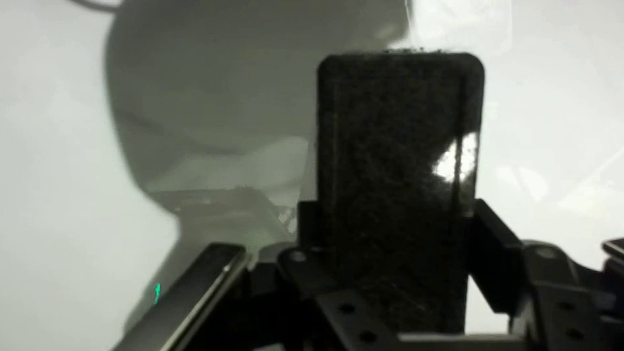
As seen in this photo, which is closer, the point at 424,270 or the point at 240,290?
the point at 240,290

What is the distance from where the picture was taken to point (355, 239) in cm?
15.3

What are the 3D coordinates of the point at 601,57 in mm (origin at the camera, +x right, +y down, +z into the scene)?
(224, -91, 375)

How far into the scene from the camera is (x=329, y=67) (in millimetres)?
153

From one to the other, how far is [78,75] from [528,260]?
0.330 m

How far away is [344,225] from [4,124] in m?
0.284

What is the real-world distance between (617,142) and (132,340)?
376mm

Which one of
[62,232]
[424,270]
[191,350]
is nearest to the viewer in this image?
[191,350]

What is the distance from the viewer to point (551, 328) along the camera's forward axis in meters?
0.088

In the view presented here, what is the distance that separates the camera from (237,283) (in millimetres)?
113

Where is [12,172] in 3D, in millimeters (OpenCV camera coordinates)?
(-194, -2, 311)

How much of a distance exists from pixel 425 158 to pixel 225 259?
0.072 metres

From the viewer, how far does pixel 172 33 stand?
13.84 inches

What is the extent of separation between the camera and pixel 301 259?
12.2 centimetres

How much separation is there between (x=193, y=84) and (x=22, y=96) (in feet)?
0.391

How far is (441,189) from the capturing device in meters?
0.152

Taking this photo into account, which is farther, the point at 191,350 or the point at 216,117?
the point at 216,117

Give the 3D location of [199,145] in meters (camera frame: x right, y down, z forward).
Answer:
(-0.079, -0.021, 0.336)

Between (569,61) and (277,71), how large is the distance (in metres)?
0.225

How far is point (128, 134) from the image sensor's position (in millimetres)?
333

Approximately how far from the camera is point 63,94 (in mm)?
340

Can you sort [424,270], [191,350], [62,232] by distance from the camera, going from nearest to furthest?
[191,350], [424,270], [62,232]
